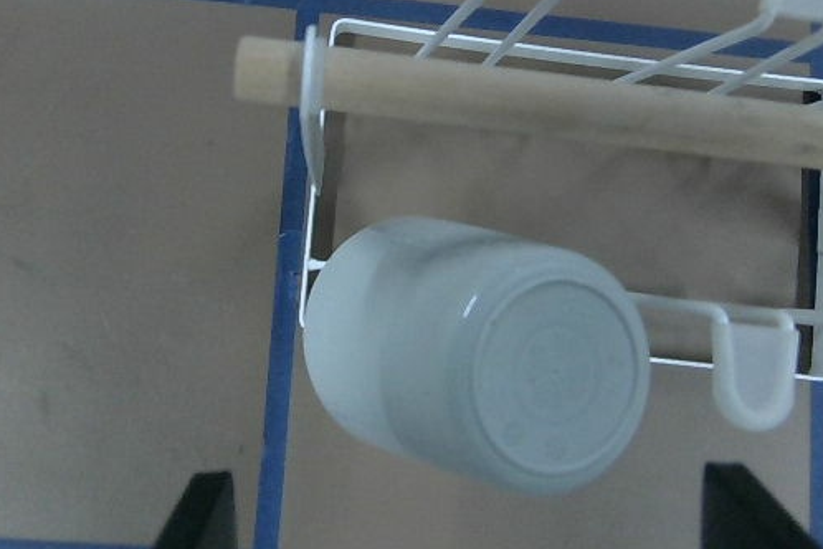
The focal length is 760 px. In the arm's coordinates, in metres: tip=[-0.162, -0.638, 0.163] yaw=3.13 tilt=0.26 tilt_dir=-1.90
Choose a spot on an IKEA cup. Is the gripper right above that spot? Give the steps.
IKEA cup: pixel (478, 356)
Where the gripper would land: (455, 476)
Offset right in the picture ≈ 0.005 m
Offset up in the picture ≈ 0.027 m
Picture right, in the arm's axes = (cos(yaw), sin(yaw)) = (cos(3.13), sin(3.13)) = (-1.000, 0.012)
Picture up, in the arm's axes = (-sin(yaw), cos(yaw)) = (-0.012, -1.000)
Move = offset right × picture right + offset up × picture up = 0.005 × (-1.000, 0.012) + 0.027 × (-0.012, -1.000) = (-0.005, -0.027) m
New position = tip + move = (-0.162, -0.638) + (-0.005, -0.027) = (-0.167, -0.665) m
Distance to move = √((-0.005)² + (-0.027)²) = 0.027 m
Lined up (within 0.02 m)? 0.027 ≥ 0.02, so no
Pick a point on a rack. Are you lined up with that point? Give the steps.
Rack: pixel (566, 57)
Where the gripper would land: (455, 476)
Offset right in the picture ≈ 0.072 m
Offset up in the picture ≈ 0.149 m
Picture right, in the arm's axes = (cos(yaw), sin(yaw)) = (cos(3.13), sin(3.13)) = (-1.000, 0.012)
Picture up, in the arm's axes = (-sin(yaw), cos(yaw)) = (-0.012, -1.000)
Move = offset right × picture right + offset up × picture up = 0.072 × (-1.000, 0.012) + 0.149 × (-0.012, -1.000) = (-0.074, -0.148) m
New position = tip + move = (-0.162, -0.638) + (-0.074, -0.148) = (-0.236, -0.786) m
Distance to move = √((-0.074)² + (-0.148)²) = 0.165 m
Lined up (within 0.02 m)? 0.165 ≥ 0.02, so no
